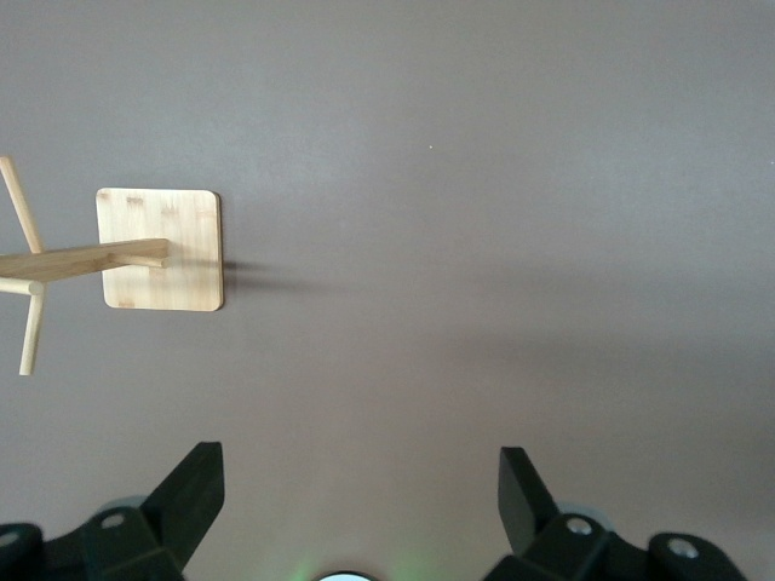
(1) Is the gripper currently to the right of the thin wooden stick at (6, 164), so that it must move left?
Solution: Yes.
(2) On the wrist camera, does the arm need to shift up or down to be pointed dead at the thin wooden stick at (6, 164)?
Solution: up
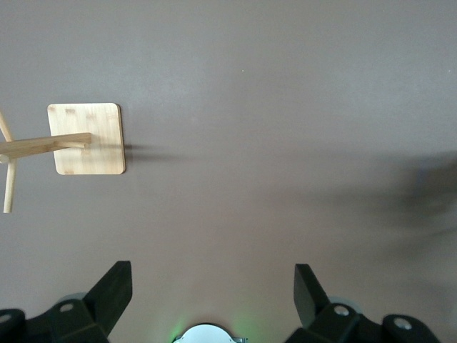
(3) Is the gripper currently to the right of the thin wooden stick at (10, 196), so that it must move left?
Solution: Yes.
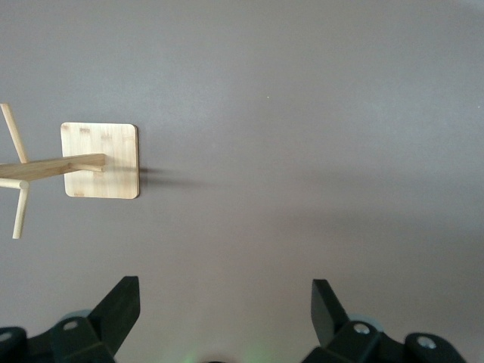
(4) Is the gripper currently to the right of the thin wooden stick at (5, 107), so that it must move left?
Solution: Yes.
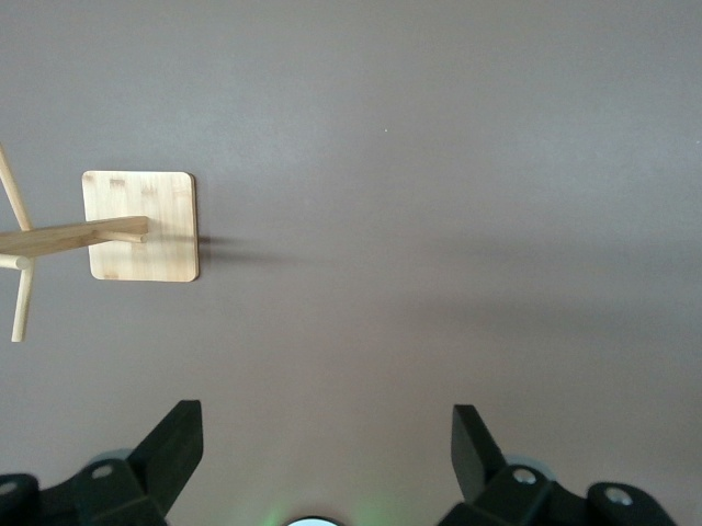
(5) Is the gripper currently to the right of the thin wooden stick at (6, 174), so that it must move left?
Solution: Yes.
